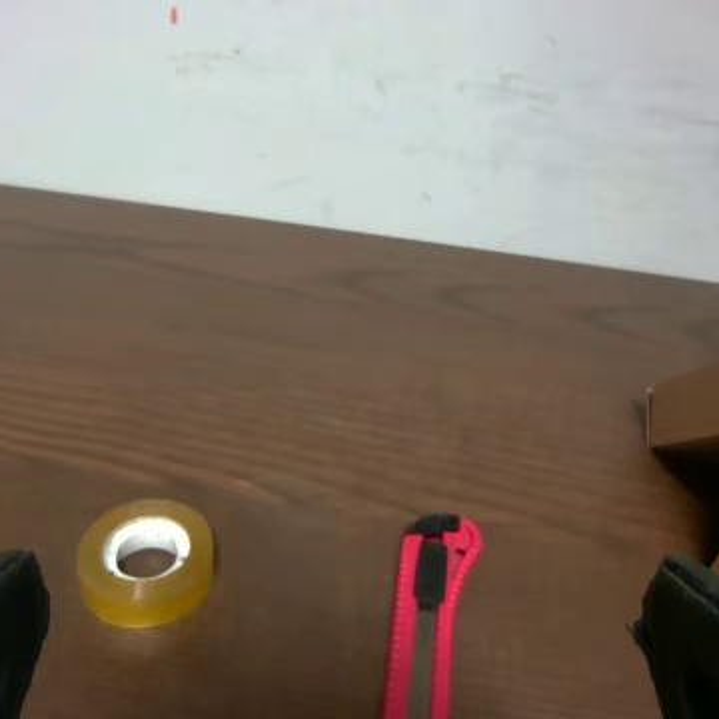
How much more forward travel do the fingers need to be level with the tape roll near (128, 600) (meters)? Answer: about 0.119 m
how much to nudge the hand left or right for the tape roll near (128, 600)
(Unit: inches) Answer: 3.3 in to the left
